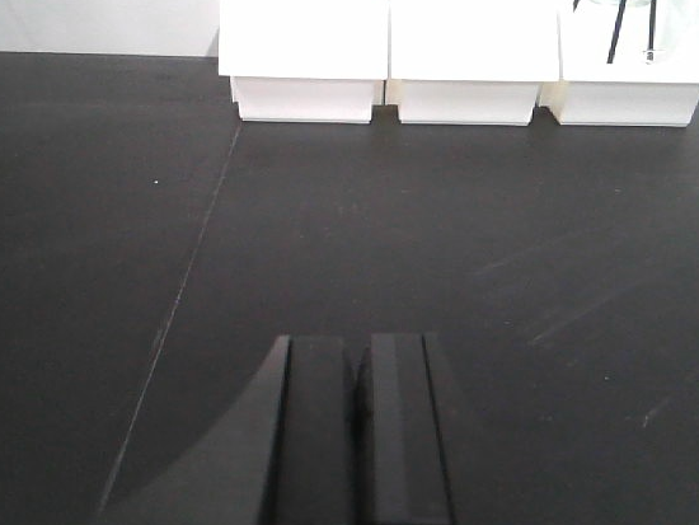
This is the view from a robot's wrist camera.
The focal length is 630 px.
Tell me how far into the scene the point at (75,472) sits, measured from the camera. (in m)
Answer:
0.285 metres
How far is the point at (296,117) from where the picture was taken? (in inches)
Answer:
24.0 inches
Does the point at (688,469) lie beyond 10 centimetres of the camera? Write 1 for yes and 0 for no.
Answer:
1
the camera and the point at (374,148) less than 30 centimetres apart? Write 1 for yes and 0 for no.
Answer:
0
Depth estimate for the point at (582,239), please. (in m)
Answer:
0.449 metres
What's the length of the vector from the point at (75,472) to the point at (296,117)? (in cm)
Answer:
40.6 centimetres
